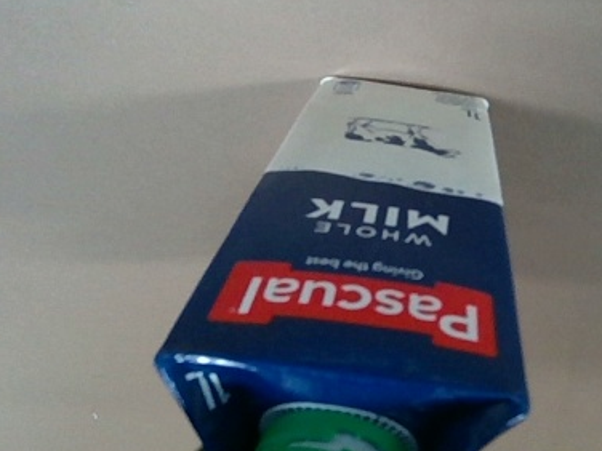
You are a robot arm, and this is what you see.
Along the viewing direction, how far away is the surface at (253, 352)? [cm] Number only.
11.0
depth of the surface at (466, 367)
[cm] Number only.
10.8
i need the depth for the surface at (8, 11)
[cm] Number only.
29.0
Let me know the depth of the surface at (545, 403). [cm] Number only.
34.3
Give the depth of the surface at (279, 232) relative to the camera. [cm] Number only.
14.3
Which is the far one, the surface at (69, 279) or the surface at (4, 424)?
surface at (4, 424)
